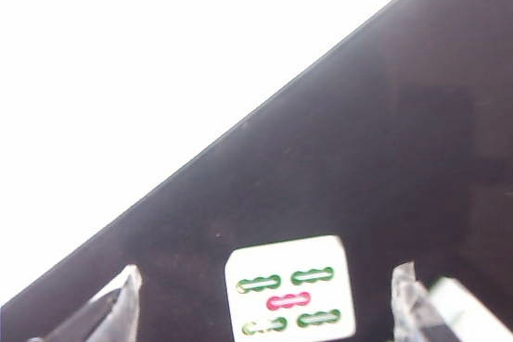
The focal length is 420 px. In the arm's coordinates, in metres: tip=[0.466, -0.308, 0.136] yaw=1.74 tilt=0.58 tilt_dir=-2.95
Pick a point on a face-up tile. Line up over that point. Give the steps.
Face-up tile: pixel (290, 302)
Spot straight below the gripper: (285, 226)
Error right in the picture ~ 0.004 m
Error up in the picture ~ -0.024 m
Picture right, in the arm's axes = (cos(yaw), sin(yaw)) = (cos(1.74), sin(1.74)) = (-0.168, 0.986)
Picture up, in the arm's axes = (-sin(yaw), cos(yaw)) = (-0.986, -0.168)
Move = error right * picture right + error up * picture up = 0.004 * (-0.168, 0.986) + (-0.024) * (-0.986, -0.168) = (0.023, 0.008) m
Target = tip + move = (0.466, -0.308) + (0.023, 0.008) = (0.489, -0.300) m
Distance to move = sqrt(0.023**2 + 0.008**2) = 0.024 m
Already lined up (within 0.02 m)? 0.024 >= 0.02, so no
